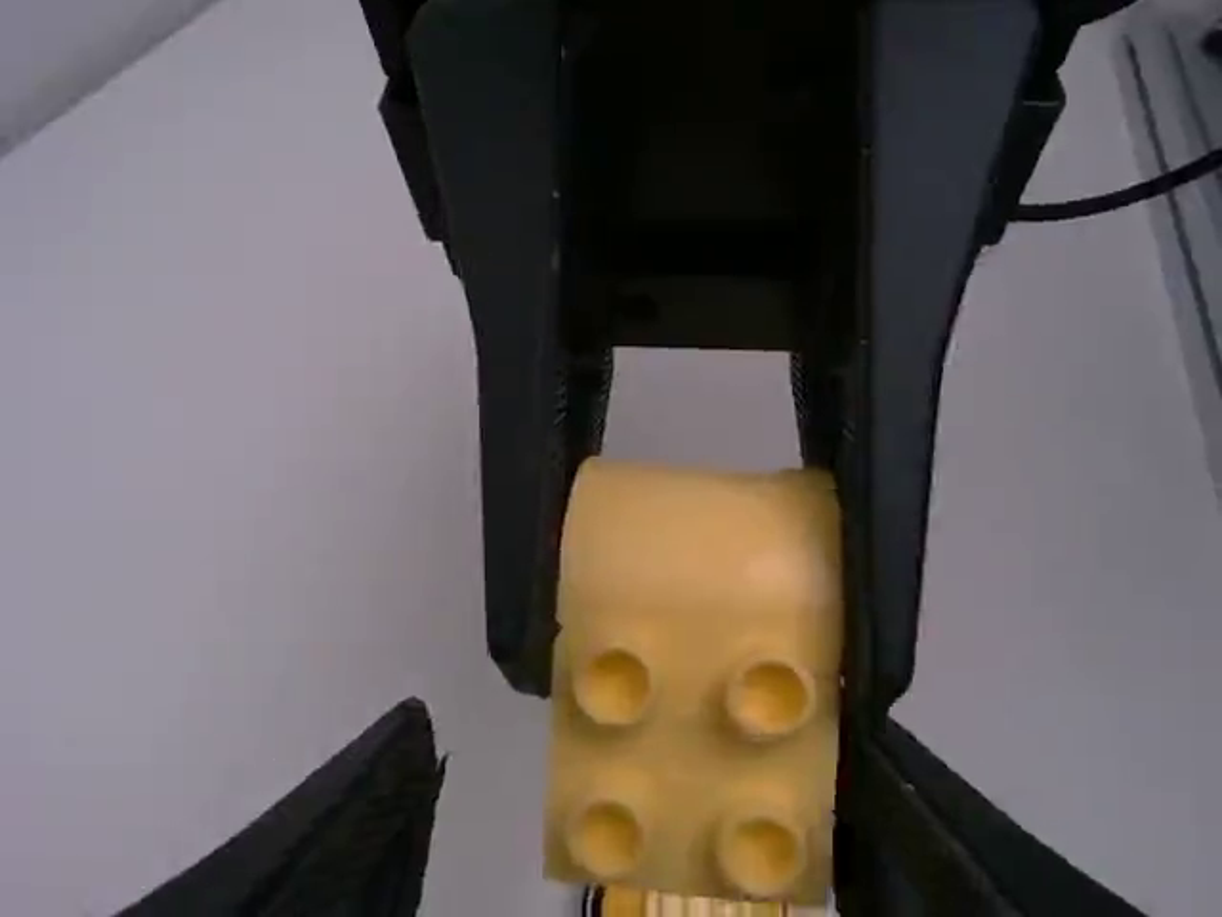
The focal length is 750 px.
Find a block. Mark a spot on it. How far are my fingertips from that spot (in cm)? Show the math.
Where the fingertips would meet: pixel (631, 736), depth ≈ 9.5 cm
Block: pixel (697, 602), depth ≈ 7.8 cm
Ahead = object depth - fingertip depth = 7.8 - 9.5 = -1.7 cm
Right of the fingertips ≈ 0.7 cm
Down from the fingertips ≈ -2.0 cm
Distance = sqrt(ahead^2 + right^2 + down^2) = sqrt((-1.7)^2 + 0.7^2 + (-2.0)^2) = 2.7 cm
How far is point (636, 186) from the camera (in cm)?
11.5
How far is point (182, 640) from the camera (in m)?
0.268
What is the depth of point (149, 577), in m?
0.279
